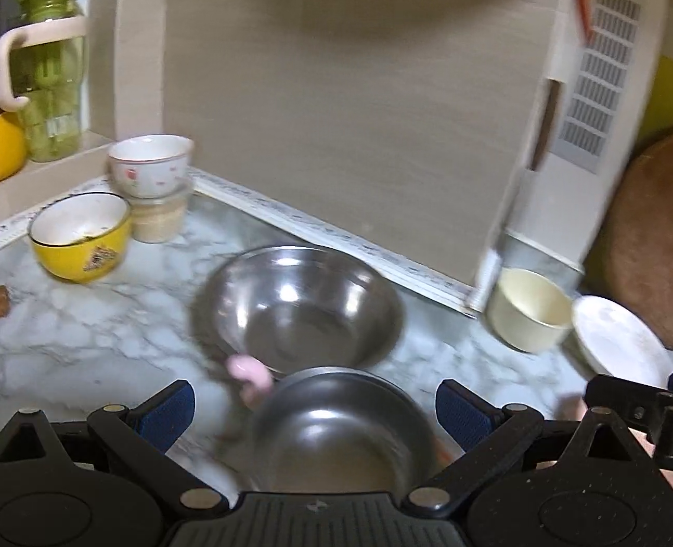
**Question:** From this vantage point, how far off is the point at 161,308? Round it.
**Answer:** 40 cm

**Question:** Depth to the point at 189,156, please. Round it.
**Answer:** 46 cm

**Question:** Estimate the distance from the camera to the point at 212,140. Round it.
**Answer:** 49 cm

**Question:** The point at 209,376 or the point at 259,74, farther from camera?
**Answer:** the point at 259,74

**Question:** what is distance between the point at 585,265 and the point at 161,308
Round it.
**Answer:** 64 cm

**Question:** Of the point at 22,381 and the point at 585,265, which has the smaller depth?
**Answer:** the point at 22,381

